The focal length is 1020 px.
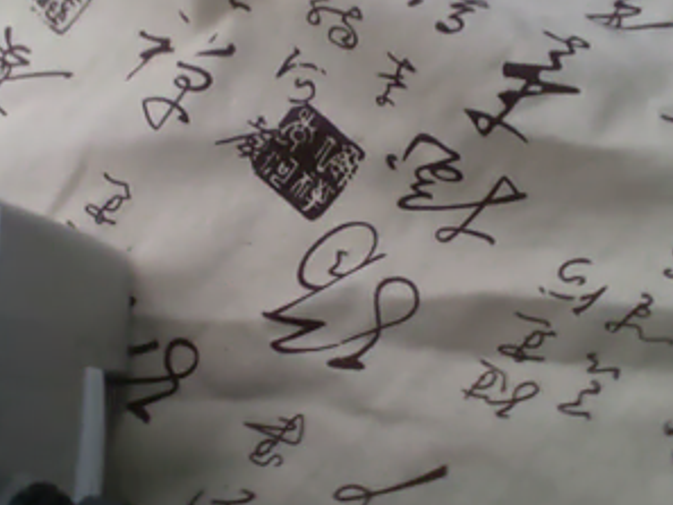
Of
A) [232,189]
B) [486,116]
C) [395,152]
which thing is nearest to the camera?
[486,116]

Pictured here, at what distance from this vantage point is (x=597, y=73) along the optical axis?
0.294m

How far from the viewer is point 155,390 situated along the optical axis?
33.9 centimetres

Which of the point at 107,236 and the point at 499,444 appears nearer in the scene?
the point at 499,444

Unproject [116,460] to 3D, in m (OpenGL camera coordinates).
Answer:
(-0.074, -0.070, -0.339)

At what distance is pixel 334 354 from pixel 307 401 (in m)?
0.018

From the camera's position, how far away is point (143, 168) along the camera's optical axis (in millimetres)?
352

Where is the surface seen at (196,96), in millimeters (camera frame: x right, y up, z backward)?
(-48, 53, -344)

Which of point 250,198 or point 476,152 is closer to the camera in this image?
point 476,152

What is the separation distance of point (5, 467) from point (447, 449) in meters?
0.132

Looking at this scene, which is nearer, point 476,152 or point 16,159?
point 476,152

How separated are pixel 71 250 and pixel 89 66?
94mm

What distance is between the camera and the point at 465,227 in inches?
12.67

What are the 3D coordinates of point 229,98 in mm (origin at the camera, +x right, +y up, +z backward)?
(-36, 52, -342)

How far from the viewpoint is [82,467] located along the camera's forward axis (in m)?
0.302

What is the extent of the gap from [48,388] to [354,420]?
0.096 meters

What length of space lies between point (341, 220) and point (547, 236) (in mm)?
67

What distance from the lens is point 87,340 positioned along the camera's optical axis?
309mm

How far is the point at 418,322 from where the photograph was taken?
1.056ft

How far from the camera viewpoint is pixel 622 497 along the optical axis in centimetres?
30.3

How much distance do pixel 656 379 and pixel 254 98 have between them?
6.03 inches

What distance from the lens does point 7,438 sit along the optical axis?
26.3 centimetres

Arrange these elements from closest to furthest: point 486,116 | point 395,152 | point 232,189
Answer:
point 486,116 < point 395,152 < point 232,189
